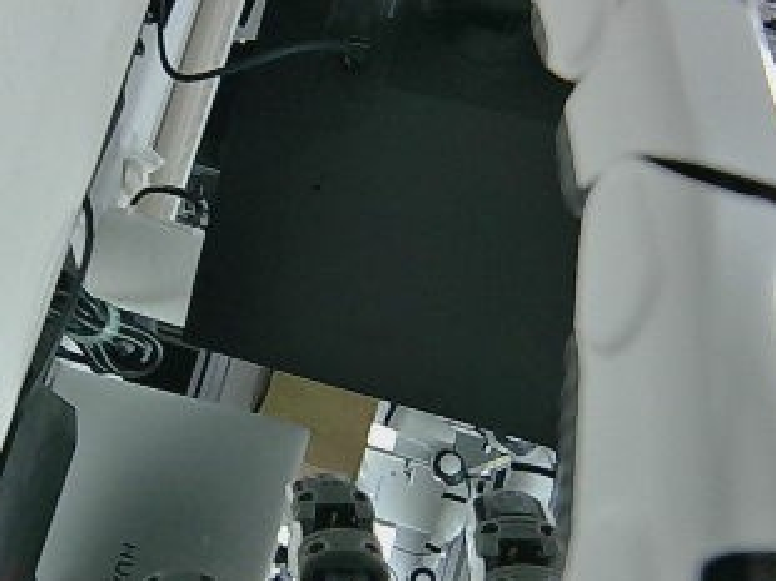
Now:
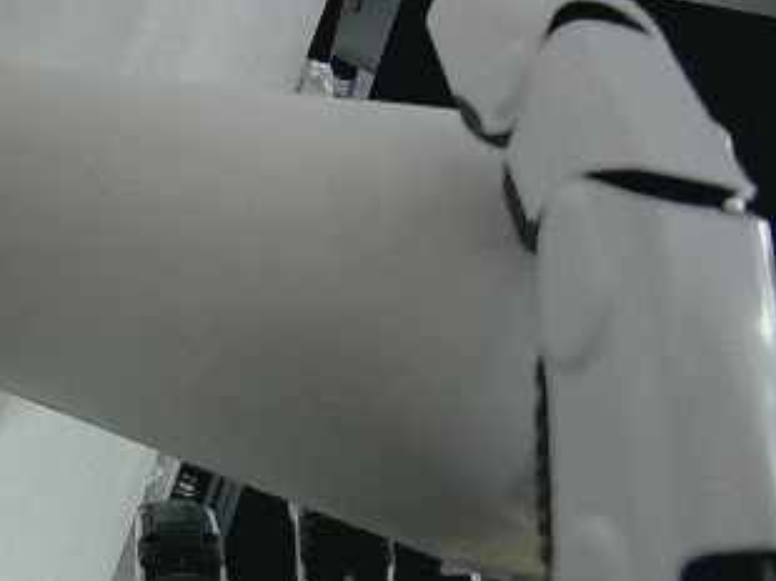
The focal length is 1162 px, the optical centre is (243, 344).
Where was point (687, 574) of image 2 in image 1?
on the gripper
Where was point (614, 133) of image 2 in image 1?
moved
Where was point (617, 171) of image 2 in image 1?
on the gripper
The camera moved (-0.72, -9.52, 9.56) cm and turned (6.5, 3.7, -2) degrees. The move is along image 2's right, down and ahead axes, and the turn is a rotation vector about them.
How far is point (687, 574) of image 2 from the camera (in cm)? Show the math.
Match in image 1: it moves with the camera, so can't triangulate
Estimated depth ≈ 8.5 cm
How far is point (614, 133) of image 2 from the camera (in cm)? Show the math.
Match in image 1: it moved, so can't triangulate
Estimated depth ≈ 10.6 cm
